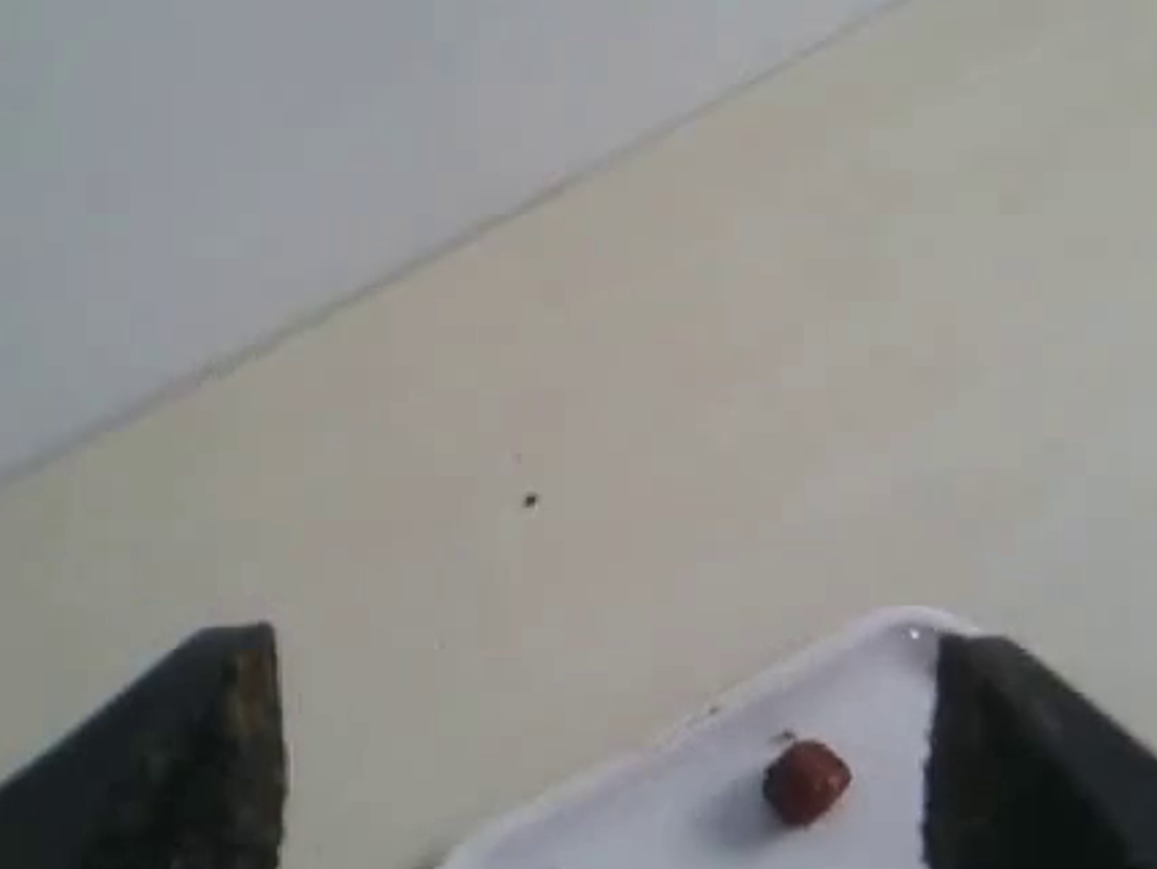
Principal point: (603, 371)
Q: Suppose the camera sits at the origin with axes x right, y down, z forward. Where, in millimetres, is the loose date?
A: 57, 116, 378
